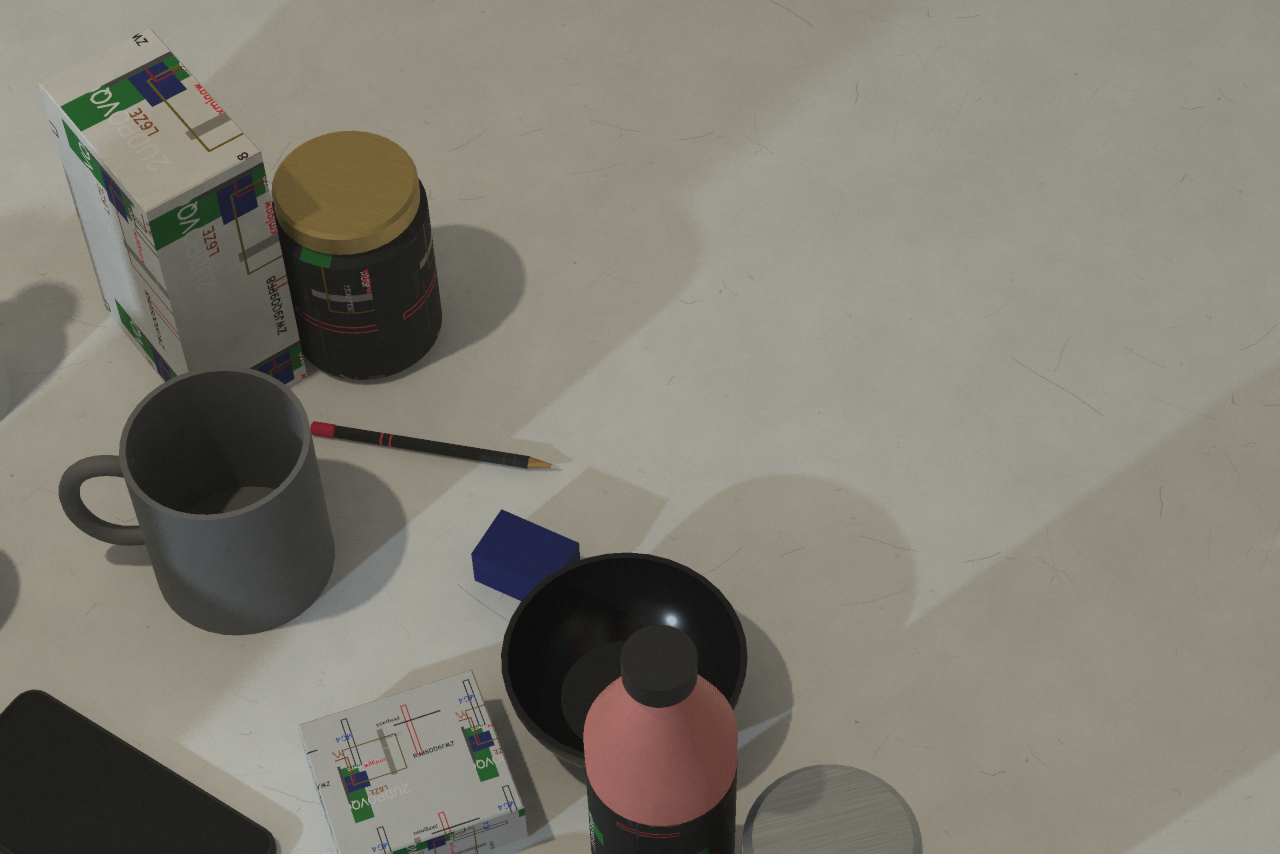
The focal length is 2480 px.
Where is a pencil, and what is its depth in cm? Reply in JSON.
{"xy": [427, 446], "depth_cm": 126.4}
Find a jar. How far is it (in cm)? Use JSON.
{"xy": [357, 254], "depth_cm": 121.8}
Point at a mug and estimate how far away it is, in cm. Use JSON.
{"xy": [218, 469], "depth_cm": 123.7}
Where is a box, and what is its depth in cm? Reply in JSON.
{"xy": [415, 773], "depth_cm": 112.5}
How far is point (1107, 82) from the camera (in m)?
1.416
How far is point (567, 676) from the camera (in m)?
1.184
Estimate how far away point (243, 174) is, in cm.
116.3
